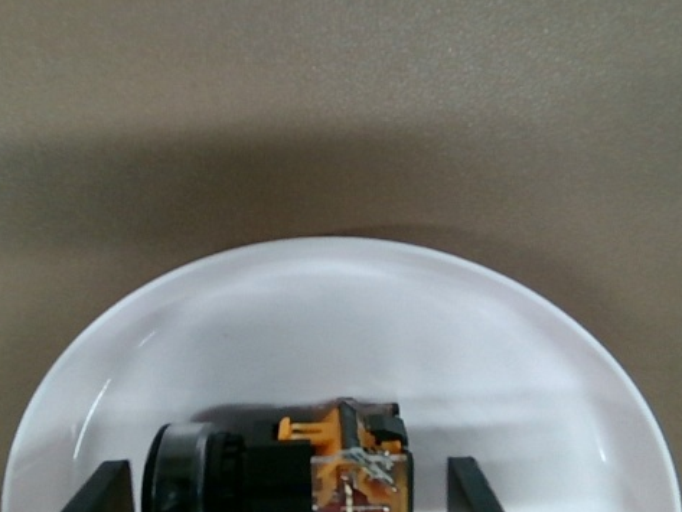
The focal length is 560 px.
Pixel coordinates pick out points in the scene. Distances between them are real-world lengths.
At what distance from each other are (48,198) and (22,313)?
1.37 inches

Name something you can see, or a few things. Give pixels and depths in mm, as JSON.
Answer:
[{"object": "orange switch", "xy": [294, 508], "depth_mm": 134}, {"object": "plate", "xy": [338, 303], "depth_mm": 148}]

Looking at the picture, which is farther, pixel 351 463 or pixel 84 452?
pixel 84 452

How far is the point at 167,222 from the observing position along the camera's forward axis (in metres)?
0.149

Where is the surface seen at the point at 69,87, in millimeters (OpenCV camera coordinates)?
(-69, -43, 141)

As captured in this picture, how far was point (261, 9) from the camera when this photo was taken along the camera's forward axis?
13.7 centimetres

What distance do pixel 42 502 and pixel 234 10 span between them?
5.73 inches

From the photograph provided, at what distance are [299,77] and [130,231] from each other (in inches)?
2.40

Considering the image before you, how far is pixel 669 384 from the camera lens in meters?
0.158

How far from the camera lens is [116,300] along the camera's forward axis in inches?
6.07

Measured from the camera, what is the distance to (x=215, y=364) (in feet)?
0.502

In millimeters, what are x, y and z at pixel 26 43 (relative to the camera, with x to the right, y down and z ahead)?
(-79, -54, 139)

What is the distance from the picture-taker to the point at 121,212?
14.9cm

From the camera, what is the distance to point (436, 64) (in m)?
0.139

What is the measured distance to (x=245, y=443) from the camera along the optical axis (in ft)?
0.525

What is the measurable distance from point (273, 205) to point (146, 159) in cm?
3.5

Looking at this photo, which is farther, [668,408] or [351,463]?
[668,408]
